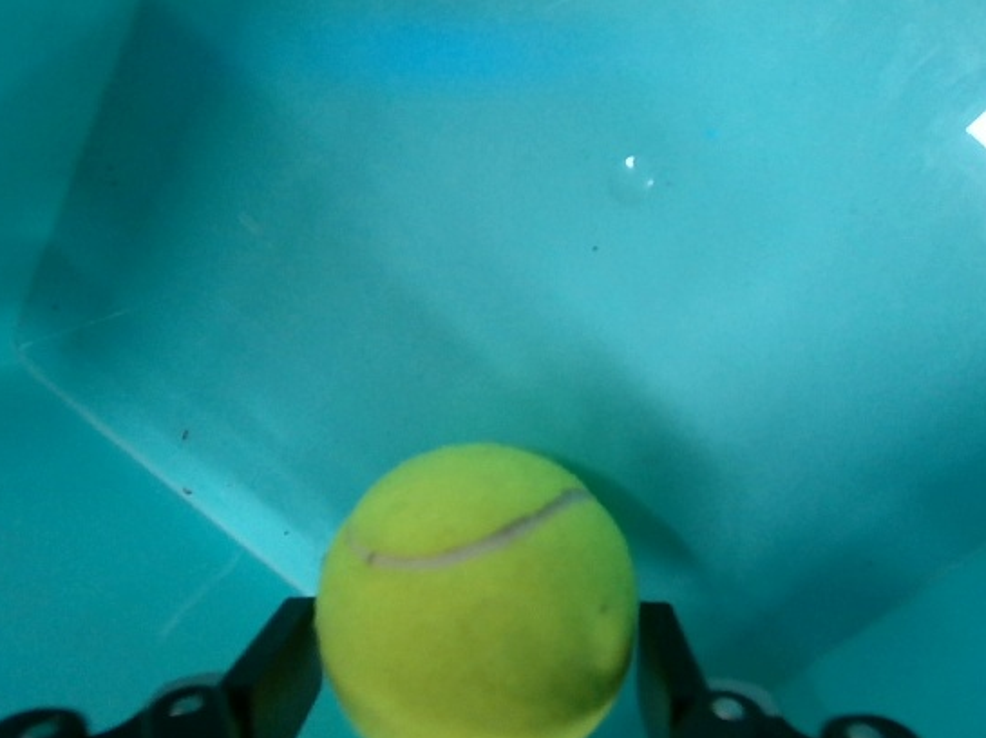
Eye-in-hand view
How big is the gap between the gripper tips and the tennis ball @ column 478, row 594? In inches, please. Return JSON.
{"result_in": 1.5}
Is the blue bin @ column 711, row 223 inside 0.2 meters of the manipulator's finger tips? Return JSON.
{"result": true}
